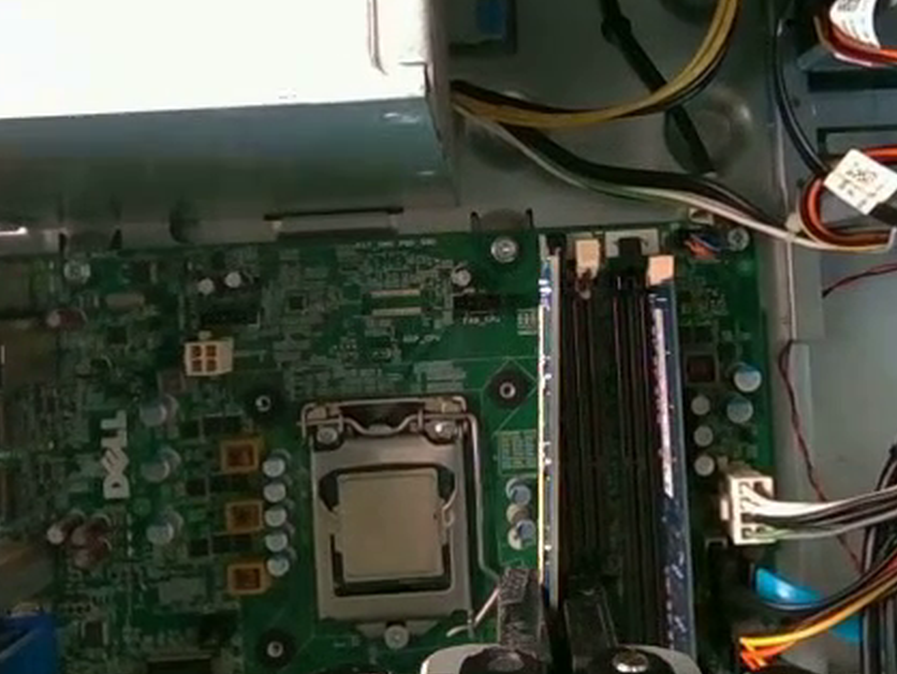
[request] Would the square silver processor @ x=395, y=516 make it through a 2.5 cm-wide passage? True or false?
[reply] false
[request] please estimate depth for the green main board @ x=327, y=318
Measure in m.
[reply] Approximately 0.264 m.
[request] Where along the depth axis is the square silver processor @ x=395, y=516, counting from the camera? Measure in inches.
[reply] It's 10.1 in away.
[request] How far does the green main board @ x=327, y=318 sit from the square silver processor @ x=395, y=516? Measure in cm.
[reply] Just about 6.4 cm.
